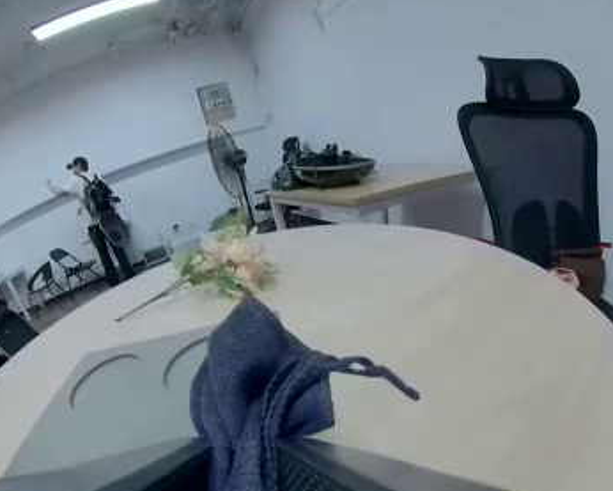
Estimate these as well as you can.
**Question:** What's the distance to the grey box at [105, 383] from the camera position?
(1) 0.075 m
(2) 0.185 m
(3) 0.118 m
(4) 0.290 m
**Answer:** 2

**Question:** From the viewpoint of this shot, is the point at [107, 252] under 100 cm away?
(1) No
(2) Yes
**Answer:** 1

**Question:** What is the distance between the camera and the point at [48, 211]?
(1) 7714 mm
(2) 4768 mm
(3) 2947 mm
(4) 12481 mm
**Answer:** 3

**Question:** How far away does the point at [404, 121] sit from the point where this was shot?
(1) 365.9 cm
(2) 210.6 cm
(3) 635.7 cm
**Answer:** 2

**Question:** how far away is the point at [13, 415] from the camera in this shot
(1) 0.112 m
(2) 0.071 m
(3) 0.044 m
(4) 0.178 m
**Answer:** 4

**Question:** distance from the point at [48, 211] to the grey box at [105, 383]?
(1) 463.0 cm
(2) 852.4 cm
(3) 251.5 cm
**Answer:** 1

